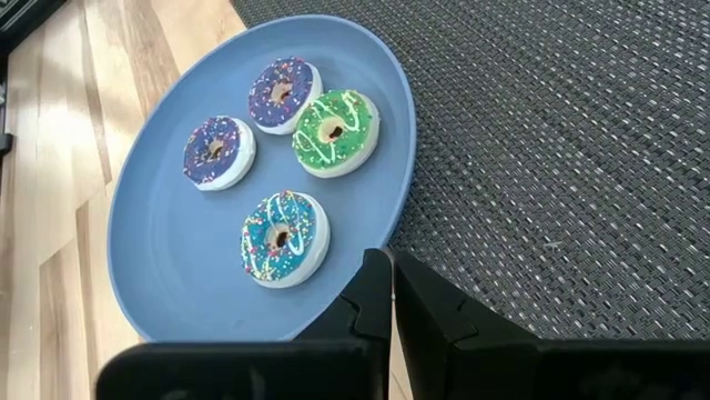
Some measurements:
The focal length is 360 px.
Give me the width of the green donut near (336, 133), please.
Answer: 4.8 cm.
